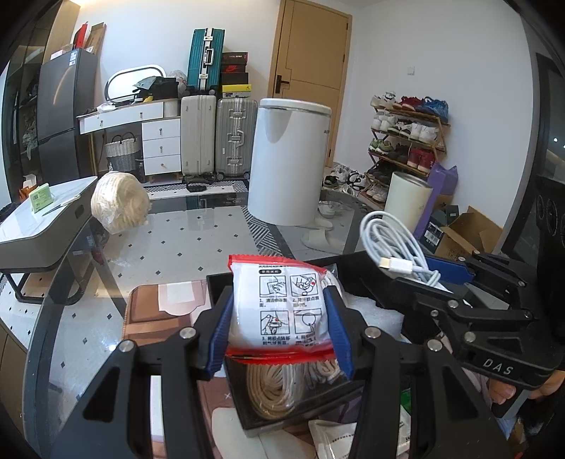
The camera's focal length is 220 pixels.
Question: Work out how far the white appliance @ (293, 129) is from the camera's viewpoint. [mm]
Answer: approximately 314mm

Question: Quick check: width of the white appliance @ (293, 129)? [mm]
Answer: approximately 130mm

